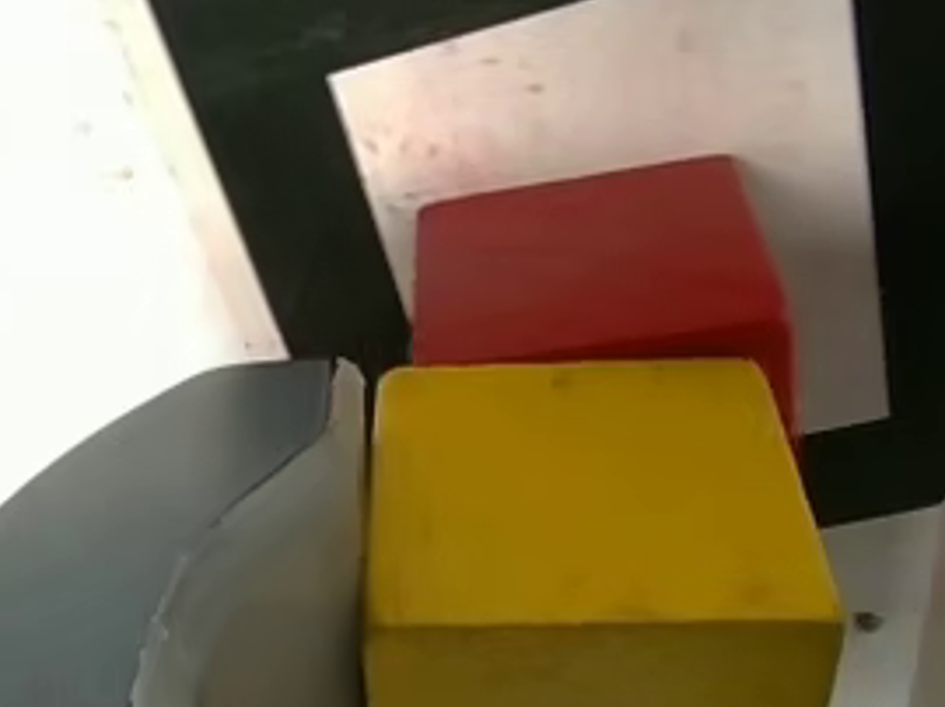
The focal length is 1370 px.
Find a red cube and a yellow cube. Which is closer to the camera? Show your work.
Red cube: pixel (603, 278), depth ≈ 15.3 cm
Yellow cube: pixel (600, 628), depth ≈ 11.1 cm
Depths: 11.1 < 15.3
Closer: yellow cube
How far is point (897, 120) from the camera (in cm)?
16.7
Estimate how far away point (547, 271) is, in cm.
15.6
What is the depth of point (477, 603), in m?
0.114
